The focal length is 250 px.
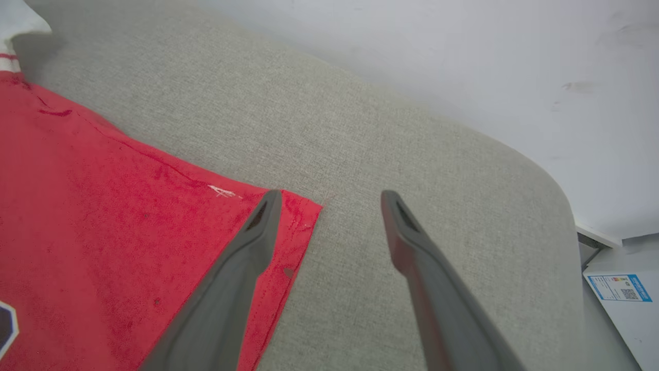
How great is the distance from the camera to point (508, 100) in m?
0.423

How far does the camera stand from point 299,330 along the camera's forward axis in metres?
0.175

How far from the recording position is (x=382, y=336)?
0.607 feet

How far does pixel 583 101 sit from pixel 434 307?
517 mm

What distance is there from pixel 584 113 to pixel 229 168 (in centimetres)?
54.3

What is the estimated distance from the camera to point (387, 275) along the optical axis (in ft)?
0.666

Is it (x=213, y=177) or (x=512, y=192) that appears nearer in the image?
(x=213, y=177)

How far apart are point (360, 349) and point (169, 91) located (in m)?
0.270

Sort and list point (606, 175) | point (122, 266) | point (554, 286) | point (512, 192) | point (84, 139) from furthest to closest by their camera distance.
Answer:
1. point (606, 175)
2. point (512, 192)
3. point (554, 286)
4. point (84, 139)
5. point (122, 266)

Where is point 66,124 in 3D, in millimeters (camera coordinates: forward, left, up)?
(195, 212, 47)

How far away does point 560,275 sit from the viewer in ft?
0.812

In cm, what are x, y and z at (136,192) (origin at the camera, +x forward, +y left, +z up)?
(18.5, 14.2, -0.8)

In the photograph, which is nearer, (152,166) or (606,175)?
(152,166)

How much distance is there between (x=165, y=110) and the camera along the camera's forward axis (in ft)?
0.723

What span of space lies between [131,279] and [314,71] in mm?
259

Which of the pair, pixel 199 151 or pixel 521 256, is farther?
pixel 521 256

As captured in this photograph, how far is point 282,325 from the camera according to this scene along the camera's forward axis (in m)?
0.173

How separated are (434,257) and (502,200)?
25.1cm

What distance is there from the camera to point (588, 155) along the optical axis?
0.448m

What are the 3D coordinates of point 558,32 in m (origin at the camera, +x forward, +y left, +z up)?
(0.321, -0.311, 0.201)

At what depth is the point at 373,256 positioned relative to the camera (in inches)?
8.12

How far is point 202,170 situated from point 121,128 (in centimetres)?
8.0

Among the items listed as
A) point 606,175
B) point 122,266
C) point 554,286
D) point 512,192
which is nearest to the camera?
point 122,266
